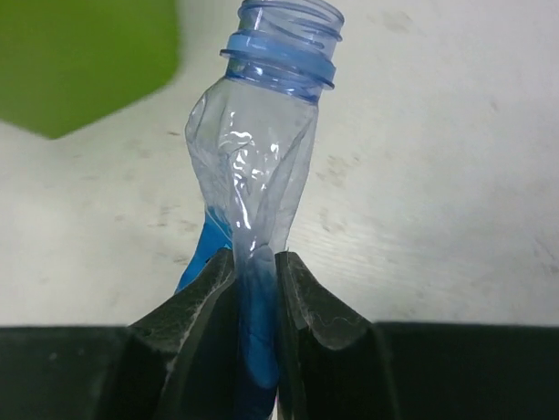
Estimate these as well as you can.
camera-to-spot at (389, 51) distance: 35.0 cm.
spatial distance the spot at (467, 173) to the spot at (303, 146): 23.6 cm.
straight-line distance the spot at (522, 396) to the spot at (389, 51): 36.3 cm.
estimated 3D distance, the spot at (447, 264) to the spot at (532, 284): 5.3 cm.
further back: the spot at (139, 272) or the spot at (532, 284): The spot at (139, 272).
